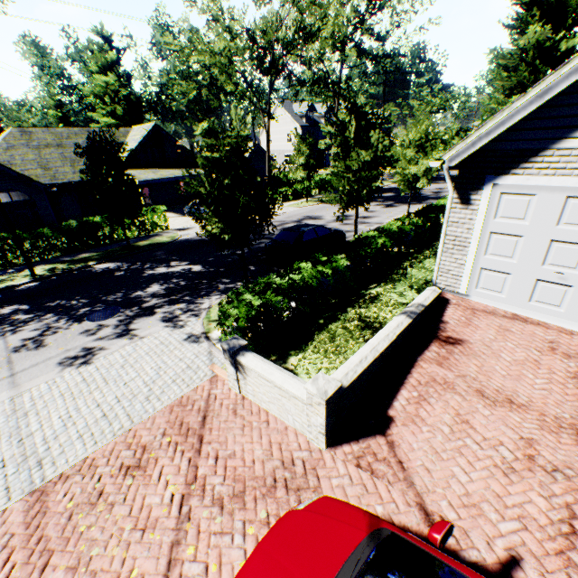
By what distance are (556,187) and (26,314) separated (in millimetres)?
16753

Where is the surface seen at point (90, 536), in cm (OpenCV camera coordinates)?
(-298, 371, 434)

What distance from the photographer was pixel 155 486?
4.93 meters

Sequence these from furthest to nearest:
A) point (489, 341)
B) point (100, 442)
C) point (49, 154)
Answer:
point (49, 154) > point (489, 341) > point (100, 442)

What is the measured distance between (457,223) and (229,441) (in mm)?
7310

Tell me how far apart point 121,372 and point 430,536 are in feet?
25.7

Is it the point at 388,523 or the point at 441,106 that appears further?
the point at 441,106

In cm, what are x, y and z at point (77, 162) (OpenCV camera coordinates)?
(-1886, -1130, 2573)

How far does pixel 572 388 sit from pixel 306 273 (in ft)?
21.3

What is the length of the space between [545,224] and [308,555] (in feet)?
24.5

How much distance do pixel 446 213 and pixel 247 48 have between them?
23.1m

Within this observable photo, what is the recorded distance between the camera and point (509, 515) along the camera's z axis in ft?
11.7

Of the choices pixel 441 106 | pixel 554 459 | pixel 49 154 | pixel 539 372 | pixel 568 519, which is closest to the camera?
pixel 568 519

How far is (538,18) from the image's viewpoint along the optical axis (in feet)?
48.3

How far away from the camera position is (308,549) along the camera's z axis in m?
2.87

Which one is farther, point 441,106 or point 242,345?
point 441,106

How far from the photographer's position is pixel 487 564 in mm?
3229

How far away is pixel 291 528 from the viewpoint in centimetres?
314

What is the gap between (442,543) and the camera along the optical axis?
264 cm

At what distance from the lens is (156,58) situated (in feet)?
235

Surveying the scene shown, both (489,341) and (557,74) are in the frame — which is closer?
(557,74)

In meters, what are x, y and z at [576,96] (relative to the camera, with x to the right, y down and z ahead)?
(5.23, -3.50, 5.25)

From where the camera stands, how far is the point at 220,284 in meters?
12.7
